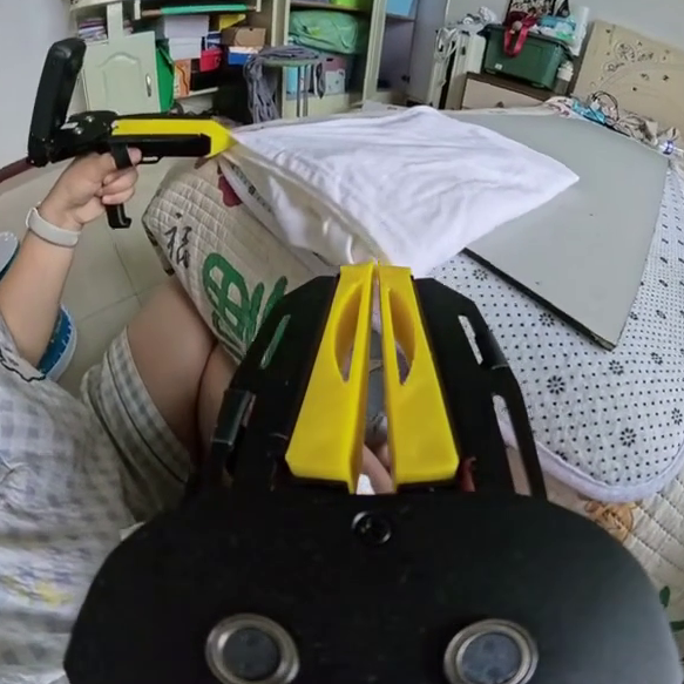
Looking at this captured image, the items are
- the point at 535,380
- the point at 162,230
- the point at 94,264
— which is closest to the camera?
the point at 535,380

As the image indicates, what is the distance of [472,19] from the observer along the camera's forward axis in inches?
62.99

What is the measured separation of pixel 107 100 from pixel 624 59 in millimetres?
3771

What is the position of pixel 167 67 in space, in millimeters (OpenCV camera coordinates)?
(-1317, -1834, 1615)

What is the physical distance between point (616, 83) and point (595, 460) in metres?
3.024

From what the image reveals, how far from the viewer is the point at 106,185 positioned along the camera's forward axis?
0.989 feet

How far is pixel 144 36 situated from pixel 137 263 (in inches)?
63.10

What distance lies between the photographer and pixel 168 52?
5.186 ft

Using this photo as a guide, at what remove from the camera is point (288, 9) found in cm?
160.2

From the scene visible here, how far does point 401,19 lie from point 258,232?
3660mm

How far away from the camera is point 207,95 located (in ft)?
7.391

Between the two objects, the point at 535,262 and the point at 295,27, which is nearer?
the point at 535,262

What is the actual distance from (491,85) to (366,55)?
1.172 metres

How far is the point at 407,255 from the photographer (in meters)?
0.233

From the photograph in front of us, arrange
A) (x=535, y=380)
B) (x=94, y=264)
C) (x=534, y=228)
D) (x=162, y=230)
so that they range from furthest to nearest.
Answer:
(x=94, y=264) → (x=162, y=230) → (x=534, y=228) → (x=535, y=380)

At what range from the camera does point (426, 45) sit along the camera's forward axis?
2299 mm

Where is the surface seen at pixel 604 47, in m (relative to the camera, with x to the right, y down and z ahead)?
(2.025, -2.160, 1.308)

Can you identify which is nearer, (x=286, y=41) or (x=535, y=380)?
(x=535, y=380)

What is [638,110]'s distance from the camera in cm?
141.2

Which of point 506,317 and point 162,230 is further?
point 162,230

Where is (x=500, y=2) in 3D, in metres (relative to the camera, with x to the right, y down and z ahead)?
(1.336, -2.850, 1.605)

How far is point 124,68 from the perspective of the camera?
52.68 inches

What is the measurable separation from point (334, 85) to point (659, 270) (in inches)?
123.91
